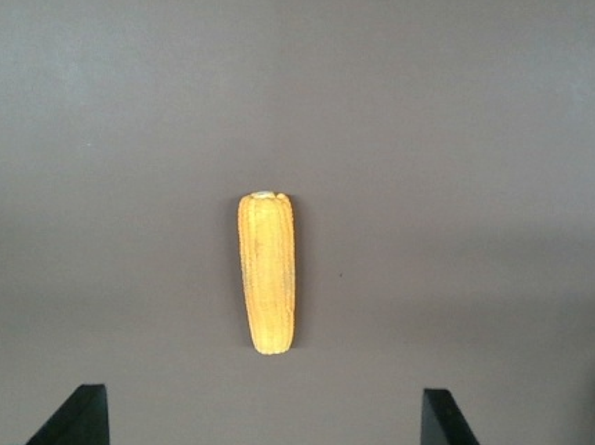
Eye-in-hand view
<question>how far away is the corn located at (263, 212) from the camera in this shot
[centimetres] Reply in plain English.</question>
<answer>The camera sees the corn located at (263, 212) at a depth of 48 cm.</answer>
<question>can u tell if the corn located at (263, 212) is left or right of gripper
Reply in plain English.</question>
<answer>To bring the tool in line with the corn located at (263, 212), nudge it left.</answer>
